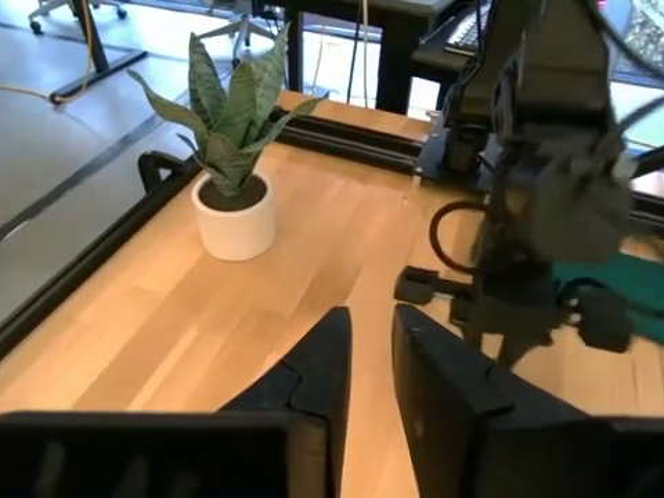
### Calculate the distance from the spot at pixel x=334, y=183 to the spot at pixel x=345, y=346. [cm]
About 60 cm.

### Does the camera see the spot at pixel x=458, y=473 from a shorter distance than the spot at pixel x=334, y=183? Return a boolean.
True

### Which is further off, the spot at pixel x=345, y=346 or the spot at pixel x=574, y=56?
The spot at pixel x=574, y=56.

